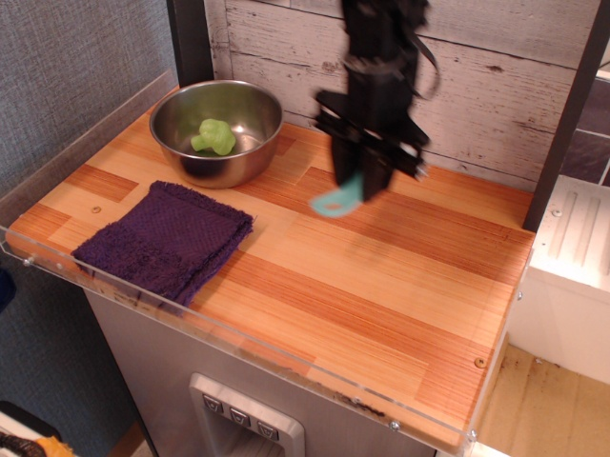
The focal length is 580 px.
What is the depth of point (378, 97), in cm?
38.3
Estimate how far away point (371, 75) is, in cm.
36.8
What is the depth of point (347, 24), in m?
0.375
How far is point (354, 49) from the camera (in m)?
0.371
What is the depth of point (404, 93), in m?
0.406
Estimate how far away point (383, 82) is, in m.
0.379
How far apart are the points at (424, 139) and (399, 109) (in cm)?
3.6
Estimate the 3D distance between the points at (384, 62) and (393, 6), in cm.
3.3
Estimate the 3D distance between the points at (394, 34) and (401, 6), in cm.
2.4
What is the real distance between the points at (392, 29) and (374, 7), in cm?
1.8
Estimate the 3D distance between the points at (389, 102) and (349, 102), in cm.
2.8
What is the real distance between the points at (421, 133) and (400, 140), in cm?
1.6
